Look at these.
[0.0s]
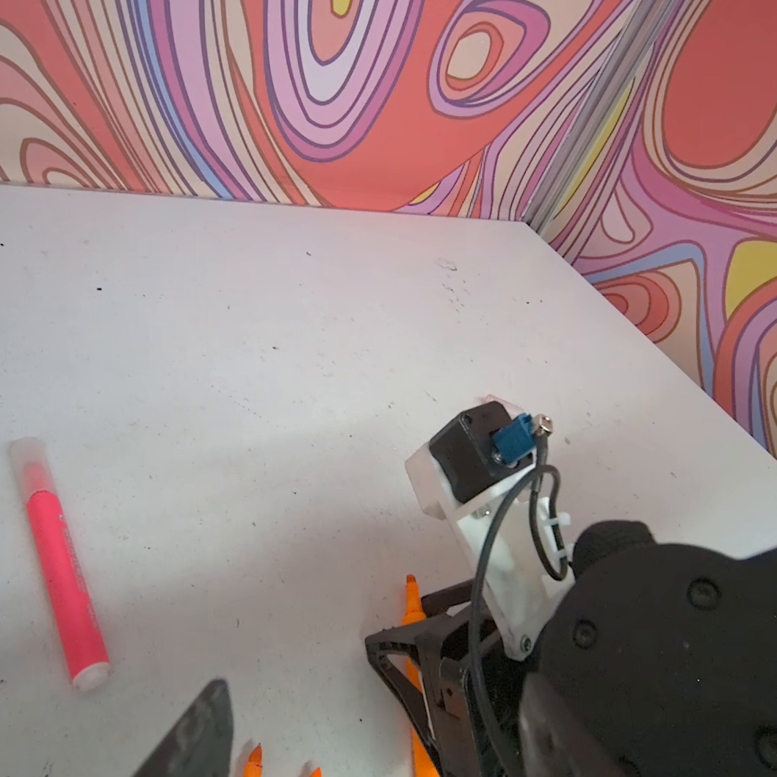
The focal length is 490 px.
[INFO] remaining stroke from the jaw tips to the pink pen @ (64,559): 13.0 cm
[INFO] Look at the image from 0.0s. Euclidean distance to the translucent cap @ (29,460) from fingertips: 26.7 cm
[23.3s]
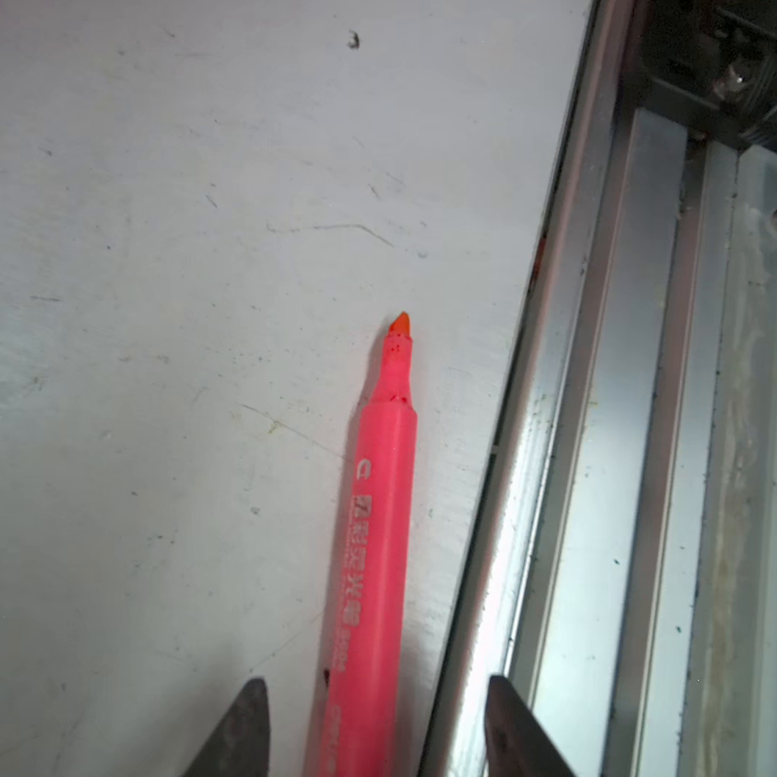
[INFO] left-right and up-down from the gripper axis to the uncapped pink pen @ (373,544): 0.0 cm left, 1.6 cm up
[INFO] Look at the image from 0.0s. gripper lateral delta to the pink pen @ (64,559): 15.5 cm left
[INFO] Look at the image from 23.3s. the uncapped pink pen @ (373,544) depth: 11.1 cm
